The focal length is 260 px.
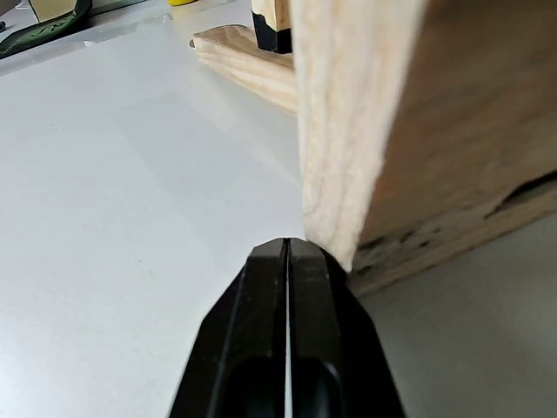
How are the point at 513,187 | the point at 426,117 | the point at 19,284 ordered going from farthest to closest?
1. the point at 19,284
2. the point at 513,187
3. the point at 426,117

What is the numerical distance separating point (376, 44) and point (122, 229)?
5.03 inches

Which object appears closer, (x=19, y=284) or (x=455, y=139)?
(x=455, y=139)

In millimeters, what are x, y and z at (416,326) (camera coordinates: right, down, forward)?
(44, 32, 87)

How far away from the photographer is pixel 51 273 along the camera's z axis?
0.381ft

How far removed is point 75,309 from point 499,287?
15.8cm

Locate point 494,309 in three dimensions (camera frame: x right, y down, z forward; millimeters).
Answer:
(69, 27, 87)

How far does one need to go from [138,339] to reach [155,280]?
0.023 m

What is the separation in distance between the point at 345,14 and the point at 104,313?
0.394 feet

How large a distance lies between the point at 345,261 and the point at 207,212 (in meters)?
0.075

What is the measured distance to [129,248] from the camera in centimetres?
11.9

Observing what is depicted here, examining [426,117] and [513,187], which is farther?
[513,187]

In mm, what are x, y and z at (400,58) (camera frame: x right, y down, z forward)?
(20, -29, 46)

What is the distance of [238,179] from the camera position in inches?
5.43

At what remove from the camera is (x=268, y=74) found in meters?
0.169

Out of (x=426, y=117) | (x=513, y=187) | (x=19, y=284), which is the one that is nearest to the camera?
(x=426, y=117)

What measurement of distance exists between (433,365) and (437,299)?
23mm

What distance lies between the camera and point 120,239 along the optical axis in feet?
0.403

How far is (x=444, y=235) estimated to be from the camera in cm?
8.4

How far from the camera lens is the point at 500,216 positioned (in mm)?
89

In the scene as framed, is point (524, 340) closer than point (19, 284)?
Yes

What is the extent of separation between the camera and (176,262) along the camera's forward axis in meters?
0.112

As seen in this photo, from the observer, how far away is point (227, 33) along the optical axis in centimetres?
23.0
